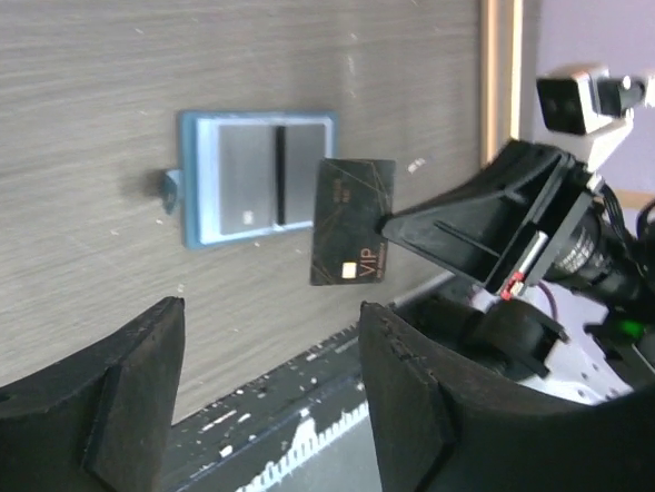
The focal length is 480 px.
* **the black card at (349,223) depth value:** 313 millimetres.
* **the card holder at (190,187) depth:** 351 millimetres.
* **the spot at pixel (552,16) depth estimate:** 686 millimetres.
